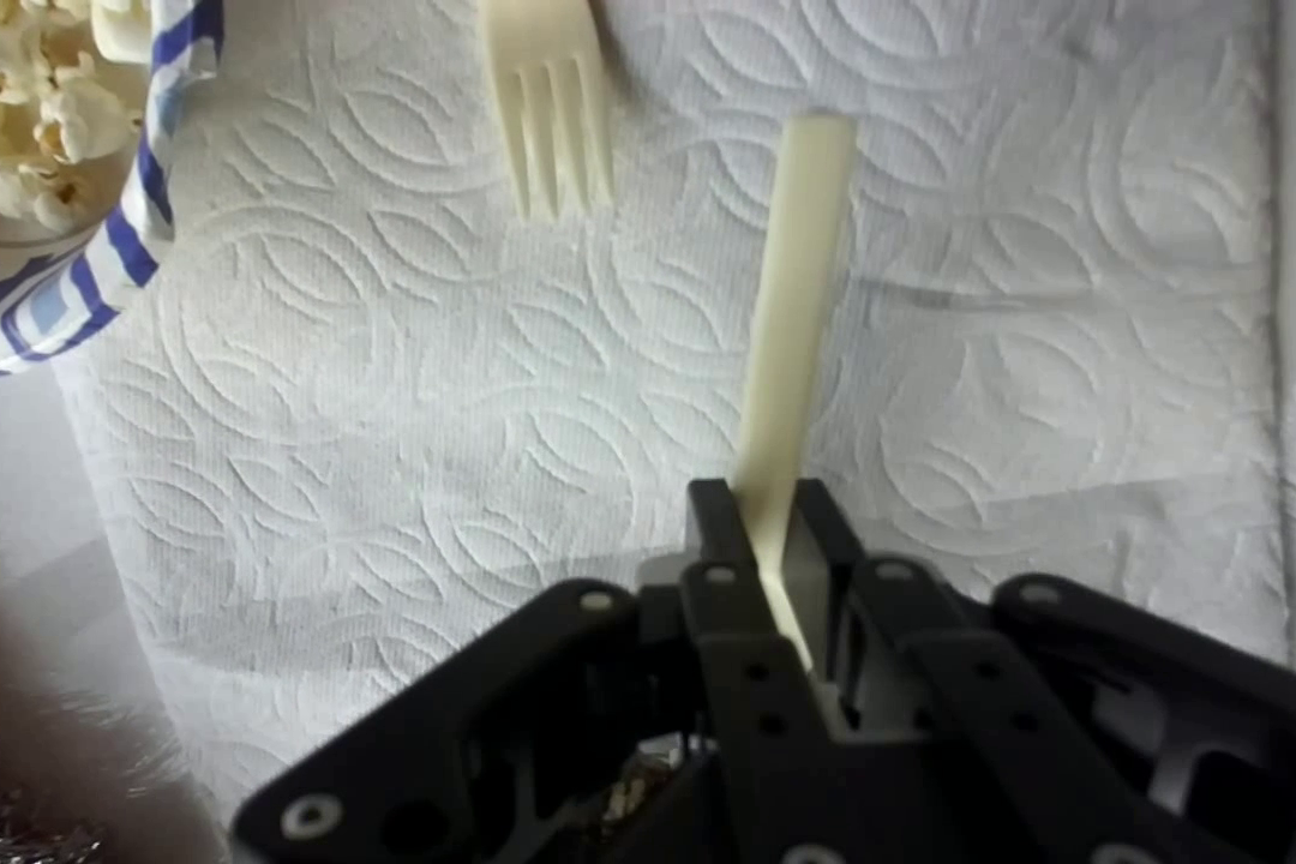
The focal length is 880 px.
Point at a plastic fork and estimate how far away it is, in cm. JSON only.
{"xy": [555, 119], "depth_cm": 18.9}
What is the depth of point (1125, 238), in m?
0.183
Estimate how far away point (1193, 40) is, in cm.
17.2
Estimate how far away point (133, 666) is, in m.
0.244
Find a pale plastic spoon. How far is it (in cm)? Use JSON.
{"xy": [795, 299], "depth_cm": 14.6}
